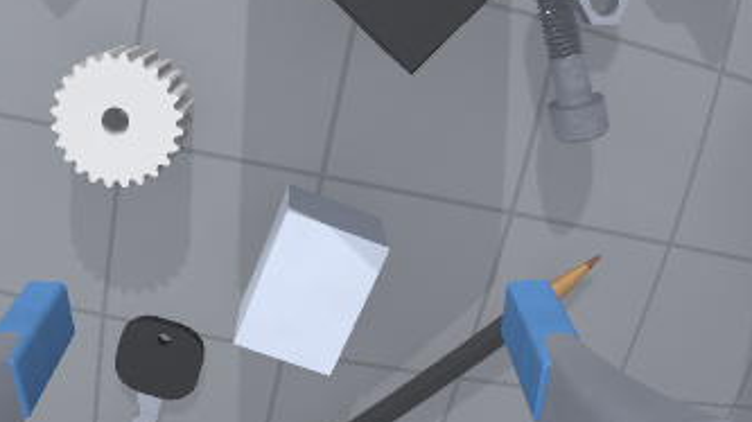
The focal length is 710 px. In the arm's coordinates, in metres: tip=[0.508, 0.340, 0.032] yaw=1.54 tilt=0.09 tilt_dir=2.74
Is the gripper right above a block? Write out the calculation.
Block: at (310, 280)
Where the gripper would land: (285, 265)
Gap right in the picture ≈ 0.006 m
Gap up in the picture ≈ -0.004 m
Picture right, in the arm's axes = (cos(yaw), sin(yaw)) = (cos(1.54), sin(1.54)) = (0.031, 1.000)
Picture up, in the arm's axes = (-sin(yaw), cos(yaw)) = (-1.000, 0.031)
Move = gap right · picture right + gap up · picture up = 0.006 · (0.031, 1.000) + (-0.004) · (-1.000, 0.031) = (0.004, 0.006) m
Goal = tip + move = (0.508, 0.340) + (0.004, 0.006) = (0.512, 0.346) m
Distance to move = √(0.004² + 0.006²) = 0.007 m
Lined up (within 0.02 m)? 0.007 < 0.02, so yes
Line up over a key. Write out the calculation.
Key: at (156, 371)
Where the gripper would land: (285, 265)
Gap right in the picture ≈ -0.040 m
Gap up in the picture ≈ -0.041 m
Picture right, in the arm's axes = (cos(yaw), sin(yaw)) = (cos(1.54), sin(1.54)) = (0.031, 1.000)
Picture up, in the arm's axes = (-sin(yaw), cos(yaw)) = (-1.000, 0.031)
Move = gap right · picture right + gap up · picture up = -0.040 · (0.031, 1.000) + (-0.041) · (-1.000, 0.031) = (0.040, -0.041) m
Goal = tip + move = (0.508, 0.340) + (0.040, -0.041) = (0.548, 0.299) m
Distance to move = √(0.040² + (-0.041)²) = 0.057 m
Already lined up (within 0.02 m)? 0.057 ≥ 0.02, so no
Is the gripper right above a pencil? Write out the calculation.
Pencil: at (421, 387)
Where the gripper would land: (285, 265)
Gap right in the picture ≈ 0.037 m
Gap up in the picture ≈ -0.046 m
Picture right, in the arm's axes = (cos(yaw), sin(yaw)) = (cos(1.54), sin(1.54)) = (0.031, 1.000)
Picture up, in the arm's axes = (-sin(yaw), cos(yaw)) = (-1.000, 0.031)
Move = gap right · picture right + gap up · picture up = 0.037 · (0.031, 1.000) + (-0.046) · (-1.000, 0.031) = (0.047, 0.036) m
Goal = tip + move = (0.508, 0.340) + (0.047, 0.036) = (0.555, 0.376) m
Distance to move = √(0.047² + 0.036²) = 0.059 m
Lined up (within 0.02 m)? 0.059 ≥ 0.02, so no
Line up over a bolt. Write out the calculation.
Bolt: at (570, 71)
Where the gripper would land: (285, 265)
Gap right in the picture ≈ 0.072 m
Gap up in the picture ≈ 0.046 m
Picture right, in the arm's axes = (cos(yaw), sin(yaw)) = (cos(1.54), sin(1.54)) = (0.031, 1.000)
Picture up, in the arm's axes = (-sin(yaw), cos(yaw)) = (-1.000, 0.031)
Move = gap right · picture right + gap up · picture up = 0.072 · (0.031, 1.000) + 0.046 · (-1.000, 0.031) = (-0.044, 0.073) m
Goal = tip + move = (0.508, 0.340) + (-0.044, 0.073) = (0.464, 0.413) m
Distance to move = √((-0.044)² + 0.073²) = 0.085 m
Already lined up (within 0.02 m)? 0.085 ≥ 0.02, so no
